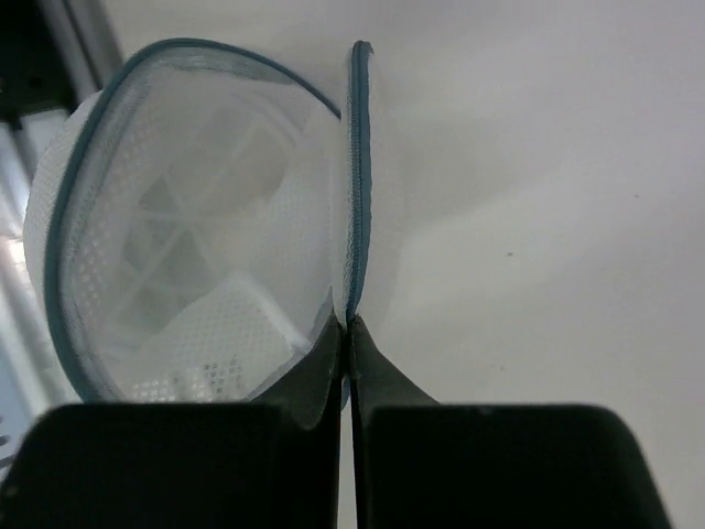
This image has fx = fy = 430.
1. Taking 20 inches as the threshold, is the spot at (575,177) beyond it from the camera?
No.
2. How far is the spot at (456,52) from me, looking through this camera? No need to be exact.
32 centimetres.
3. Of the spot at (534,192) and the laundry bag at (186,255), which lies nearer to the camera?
The laundry bag at (186,255).
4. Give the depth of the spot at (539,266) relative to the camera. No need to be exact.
33 centimetres.
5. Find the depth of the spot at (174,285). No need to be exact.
25 centimetres.
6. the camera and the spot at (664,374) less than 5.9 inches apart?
No.
